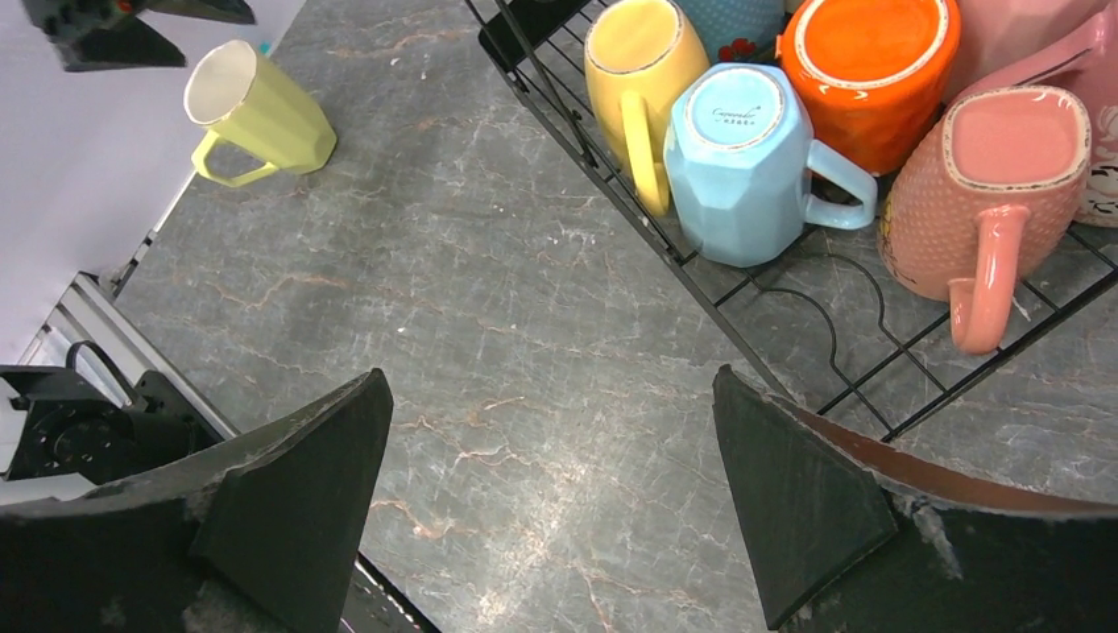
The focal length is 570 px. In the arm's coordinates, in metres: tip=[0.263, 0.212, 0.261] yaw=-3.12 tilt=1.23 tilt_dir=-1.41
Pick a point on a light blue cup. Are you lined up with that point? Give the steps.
Light blue cup: at (742, 150)
Where the gripper would land if it went straight down: (690, 456)
Offset right in the picture ≈ 0.054 m
Offset up in the picture ≈ 0.130 m
Picture right, in the arm's axes = (cos(yaw), sin(yaw)) = (cos(-3.12), sin(-3.12)) = (-1.000, -0.022)
Picture up, in the arm's axes = (-sin(yaw), cos(yaw)) = (0.022, -1.000)
Move = offset right × picture right + offset up × picture up = 0.054 × (-1.000, -0.022) + 0.130 × (0.022, -1.000) = (-0.051, -0.131) m
Target = tip + move = (0.263, 0.212) + (-0.051, -0.131) = (0.212, 0.081) m
Distance to move = √((-0.051)² + (-0.131)²) = 0.141 m
Lined up (within 0.02 m)? 0.141 ≥ 0.02, so no
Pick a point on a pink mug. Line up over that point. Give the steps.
Pink mug: at (988, 187)
Where the gripper would land if it went straight down: (690, 456)
Offset right in the picture ≈ 0.148 m
Offset up in the picture ≈ 0.094 m
Picture right, in the arm's axes = (cos(yaw), sin(yaw)) = (cos(-3.12), sin(-3.12)) = (-1.000, -0.022)
Picture up, in the arm's axes = (-sin(yaw), cos(yaw)) = (0.022, -1.000)
Move = offset right × picture right + offset up × picture up = 0.148 × (-1.000, -0.022) + 0.094 × (0.022, -1.000) = (-0.146, -0.097) m
Target = tip + move = (0.263, 0.212) + (-0.146, -0.097) = (0.117, 0.115) m
Distance to move = √((-0.146)² + (-0.097)²) = 0.175 m
Lined up before the move (within 0.02 m)? 0.175 ≥ 0.02, so no
